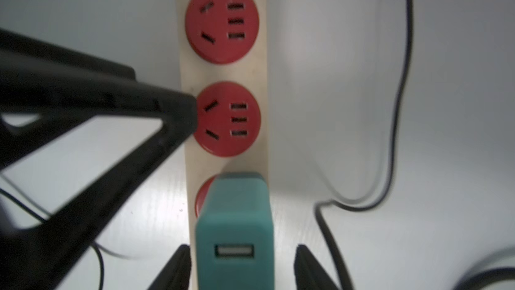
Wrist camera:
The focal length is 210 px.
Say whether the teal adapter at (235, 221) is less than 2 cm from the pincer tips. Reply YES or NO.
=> NO
